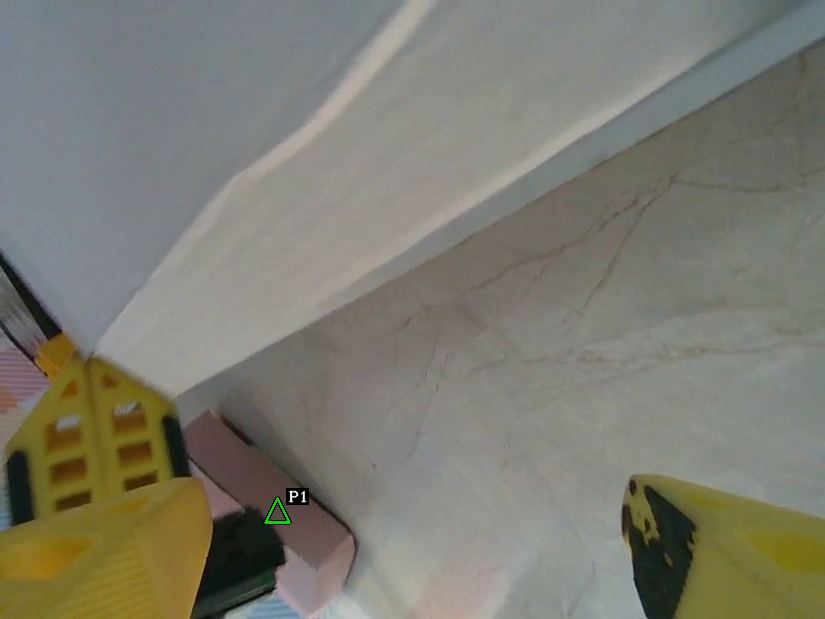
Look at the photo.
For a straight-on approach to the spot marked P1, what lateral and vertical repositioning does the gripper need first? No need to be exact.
8 centimetres left, 18 centimetres down
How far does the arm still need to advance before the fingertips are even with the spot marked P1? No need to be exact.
17 centimetres
